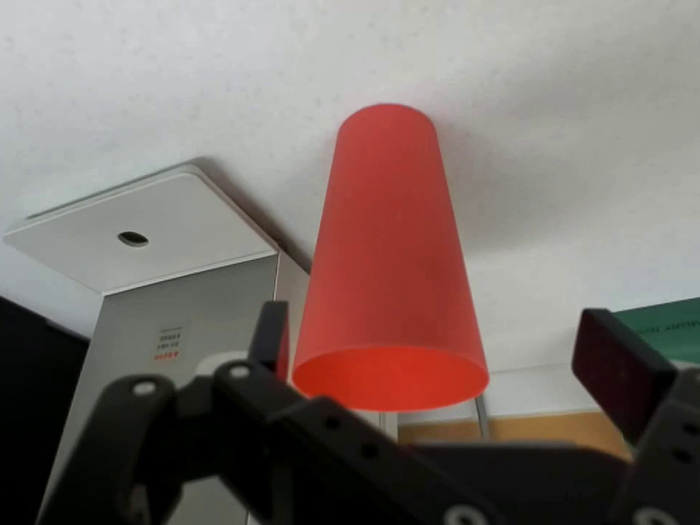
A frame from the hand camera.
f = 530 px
the point at (x=582, y=47) depth from viewpoint - 26.2 centimetres
measured depth of the point at (x=87, y=97) - 29.6 centimetres
depth of the point at (x=681, y=127) - 30.4 centimetres
farther from lens, the point at (x=611, y=356) or the point at (x=655, y=312) - the point at (x=655, y=312)
